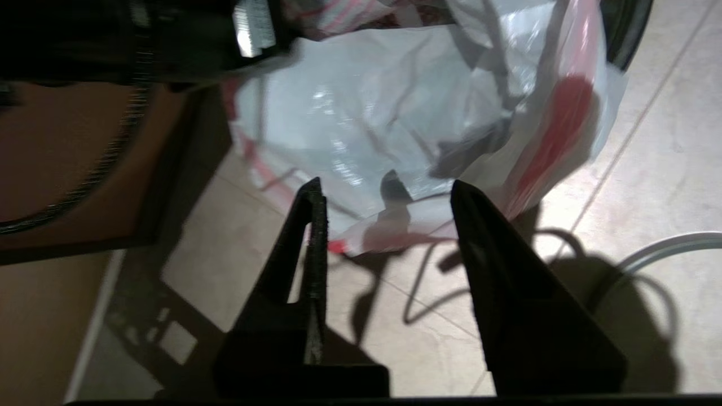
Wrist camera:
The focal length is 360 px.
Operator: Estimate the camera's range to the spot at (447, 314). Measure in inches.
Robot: about 18.4 in
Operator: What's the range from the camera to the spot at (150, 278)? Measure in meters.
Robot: about 0.674 m
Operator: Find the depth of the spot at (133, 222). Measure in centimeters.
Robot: about 63.8 cm
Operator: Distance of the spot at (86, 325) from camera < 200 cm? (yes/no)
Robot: yes
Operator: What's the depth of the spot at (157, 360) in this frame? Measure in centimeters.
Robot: about 66.9 cm
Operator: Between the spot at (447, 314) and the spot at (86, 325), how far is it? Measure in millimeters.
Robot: about 750 mm
